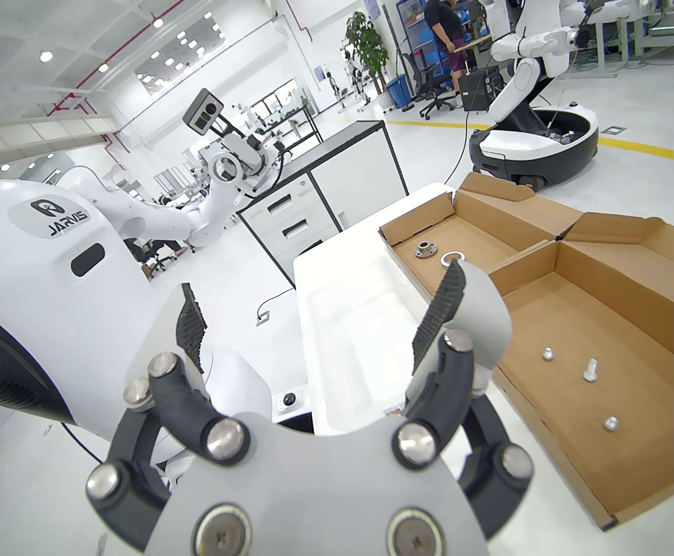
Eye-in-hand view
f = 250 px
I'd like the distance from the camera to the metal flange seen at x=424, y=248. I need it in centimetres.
About 62.3 cm
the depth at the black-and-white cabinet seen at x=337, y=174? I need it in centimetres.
About 108.6 cm
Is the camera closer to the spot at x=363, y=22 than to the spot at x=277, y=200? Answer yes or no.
No
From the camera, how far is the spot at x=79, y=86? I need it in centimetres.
About 507.3 cm
